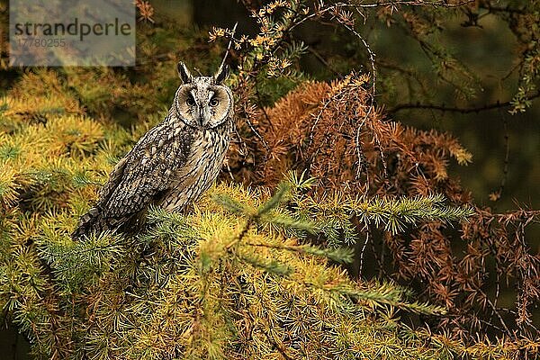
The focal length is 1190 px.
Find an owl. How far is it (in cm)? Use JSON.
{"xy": [168, 157], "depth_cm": 168.7}
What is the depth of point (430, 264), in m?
1.802
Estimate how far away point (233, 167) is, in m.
1.938
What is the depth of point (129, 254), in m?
1.617
